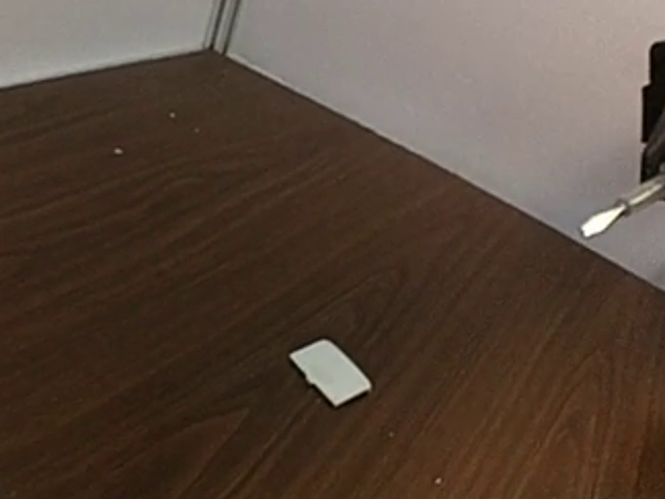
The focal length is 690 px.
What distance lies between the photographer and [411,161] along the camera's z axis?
2.603 ft

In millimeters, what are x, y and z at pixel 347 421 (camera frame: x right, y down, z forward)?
(10, 106, 418)

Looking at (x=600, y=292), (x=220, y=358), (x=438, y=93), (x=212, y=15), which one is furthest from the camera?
(x=212, y=15)

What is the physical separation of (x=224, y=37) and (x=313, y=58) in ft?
0.492

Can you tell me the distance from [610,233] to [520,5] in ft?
0.937

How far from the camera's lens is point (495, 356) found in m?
0.521

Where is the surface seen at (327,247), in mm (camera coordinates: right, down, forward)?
(-4, -2, 577)

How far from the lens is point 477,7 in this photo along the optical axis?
2.558 feet

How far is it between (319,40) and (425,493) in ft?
2.197

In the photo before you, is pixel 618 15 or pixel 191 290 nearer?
pixel 191 290

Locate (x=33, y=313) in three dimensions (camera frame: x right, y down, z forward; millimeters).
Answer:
(-186, 42, 404)

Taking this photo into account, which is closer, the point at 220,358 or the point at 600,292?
the point at 220,358

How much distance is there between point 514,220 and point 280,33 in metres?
0.426

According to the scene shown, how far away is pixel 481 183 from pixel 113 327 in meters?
0.549

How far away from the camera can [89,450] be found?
336 mm

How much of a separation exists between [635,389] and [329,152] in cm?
39.8

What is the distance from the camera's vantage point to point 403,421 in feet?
1.417

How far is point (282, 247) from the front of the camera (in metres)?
0.556

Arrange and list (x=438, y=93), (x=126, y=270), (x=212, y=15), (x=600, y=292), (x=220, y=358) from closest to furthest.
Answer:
(x=220, y=358), (x=126, y=270), (x=600, y=292), (x=438, y=93), (x=212, y=15)

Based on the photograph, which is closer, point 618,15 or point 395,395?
point 395,395

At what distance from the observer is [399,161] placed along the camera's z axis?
0.782 m

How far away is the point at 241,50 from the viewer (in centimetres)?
97.3

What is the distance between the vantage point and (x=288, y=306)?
1.626ft
